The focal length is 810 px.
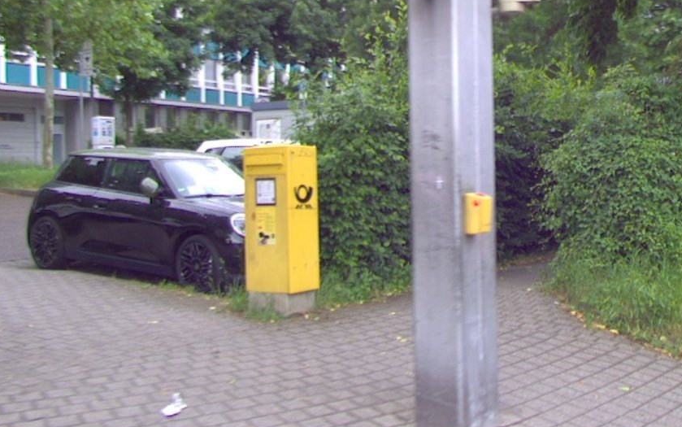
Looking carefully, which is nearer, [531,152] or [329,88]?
[329,88]

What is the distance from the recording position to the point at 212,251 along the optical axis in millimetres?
8443

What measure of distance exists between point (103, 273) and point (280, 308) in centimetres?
369

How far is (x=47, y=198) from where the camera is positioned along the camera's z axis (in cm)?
997

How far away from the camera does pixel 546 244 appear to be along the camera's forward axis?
11129mm

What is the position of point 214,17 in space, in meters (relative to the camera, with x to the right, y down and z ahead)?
(-5.90, -8.92, 38.68)

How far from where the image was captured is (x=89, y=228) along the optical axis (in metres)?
9.43

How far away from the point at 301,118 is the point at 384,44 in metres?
20.7

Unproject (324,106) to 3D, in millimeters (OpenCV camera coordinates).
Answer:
(-140, -980, 7646)

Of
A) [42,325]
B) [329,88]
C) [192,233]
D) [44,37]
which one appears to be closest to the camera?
[42,325]

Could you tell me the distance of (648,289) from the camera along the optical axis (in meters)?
6.29

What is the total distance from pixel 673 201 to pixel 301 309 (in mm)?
3617

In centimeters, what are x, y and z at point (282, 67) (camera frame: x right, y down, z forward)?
(-55, -136, 782)

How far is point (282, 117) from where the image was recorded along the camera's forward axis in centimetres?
782

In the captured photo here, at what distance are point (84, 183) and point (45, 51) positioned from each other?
37.5ft

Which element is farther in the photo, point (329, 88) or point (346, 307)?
point (329, 88)

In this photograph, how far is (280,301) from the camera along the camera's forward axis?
22.5 ft

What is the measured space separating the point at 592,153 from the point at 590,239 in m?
0.91

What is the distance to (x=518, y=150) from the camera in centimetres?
962

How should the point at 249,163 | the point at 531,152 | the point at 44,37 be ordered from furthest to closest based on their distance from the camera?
1. the point at 44,37
2. the point at 531,152
3. the point at 249,163

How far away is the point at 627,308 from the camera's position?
6.44m

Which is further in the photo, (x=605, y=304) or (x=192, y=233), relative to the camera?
(x=192, y=233)

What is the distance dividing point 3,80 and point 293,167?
3822 cm
